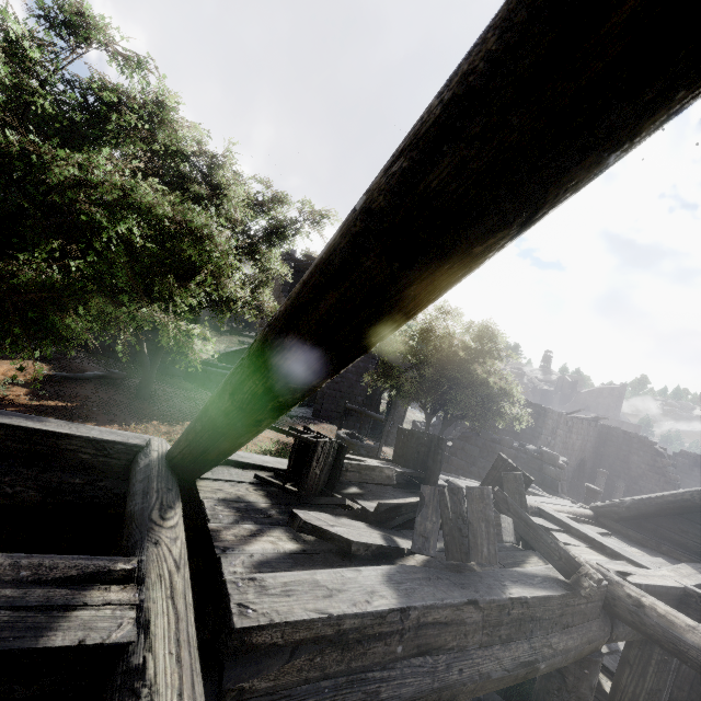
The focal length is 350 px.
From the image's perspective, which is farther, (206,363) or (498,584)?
(206,363)

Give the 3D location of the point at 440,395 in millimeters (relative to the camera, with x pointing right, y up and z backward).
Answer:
(4028, -2026, -15625)

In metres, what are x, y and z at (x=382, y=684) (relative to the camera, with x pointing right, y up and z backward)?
(0.21, -2.19, -2.30)

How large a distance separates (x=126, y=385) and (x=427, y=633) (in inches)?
478

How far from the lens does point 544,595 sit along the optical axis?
3176 millimetres

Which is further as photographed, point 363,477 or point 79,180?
point 79,180

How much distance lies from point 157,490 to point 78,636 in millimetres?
1345

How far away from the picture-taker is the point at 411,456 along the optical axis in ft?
19.4

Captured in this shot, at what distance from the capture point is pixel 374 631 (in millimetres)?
2273

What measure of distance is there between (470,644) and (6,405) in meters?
10.6

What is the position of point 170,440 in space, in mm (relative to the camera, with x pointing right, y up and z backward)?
(-4715, -2365, -9172)

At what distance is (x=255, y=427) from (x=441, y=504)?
1874mm

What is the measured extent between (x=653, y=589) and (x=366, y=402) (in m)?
19.5

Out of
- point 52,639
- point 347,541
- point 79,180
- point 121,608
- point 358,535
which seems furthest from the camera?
point 79,180

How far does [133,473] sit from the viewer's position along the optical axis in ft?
10.7

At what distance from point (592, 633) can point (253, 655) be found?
3.92 metres

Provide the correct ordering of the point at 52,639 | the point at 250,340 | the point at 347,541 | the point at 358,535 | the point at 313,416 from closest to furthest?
1. the point at 52,639
2. the point at 347,541
3. the point at 358,535
4. the point at 313,416
5. the point at 250,340

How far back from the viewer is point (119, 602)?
1.74 m

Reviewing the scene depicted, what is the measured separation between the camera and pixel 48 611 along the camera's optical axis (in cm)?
158

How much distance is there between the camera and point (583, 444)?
88.8 feet

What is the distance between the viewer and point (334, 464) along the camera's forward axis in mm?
4086

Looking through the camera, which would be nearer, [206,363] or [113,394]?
[113,394]

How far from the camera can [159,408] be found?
35.0 ft
